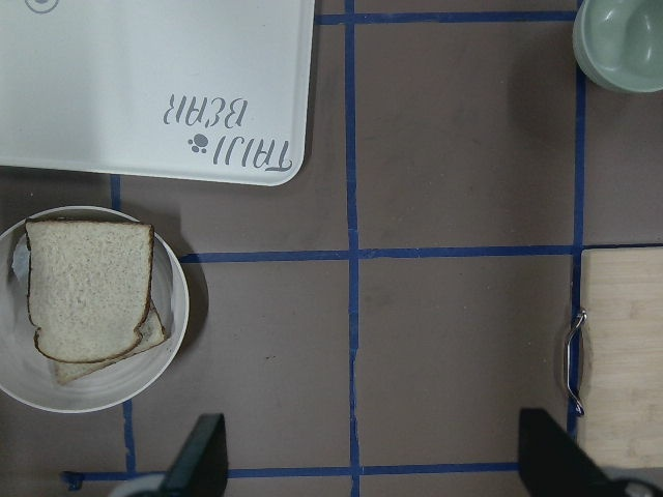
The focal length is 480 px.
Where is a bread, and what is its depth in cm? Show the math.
Pixel: (90, 266)
Opposite edges: (89, 221), (89, 361)
Size in the image = 361 - 221 = 140 px
Physical size ≈ 13.9 cm
Distance from the camera = focal length × physical size / size in the image = 480 × 13.9 / 140 = 47.7 cm
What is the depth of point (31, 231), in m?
0.455
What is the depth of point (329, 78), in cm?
48.8
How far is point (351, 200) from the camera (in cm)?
50.0
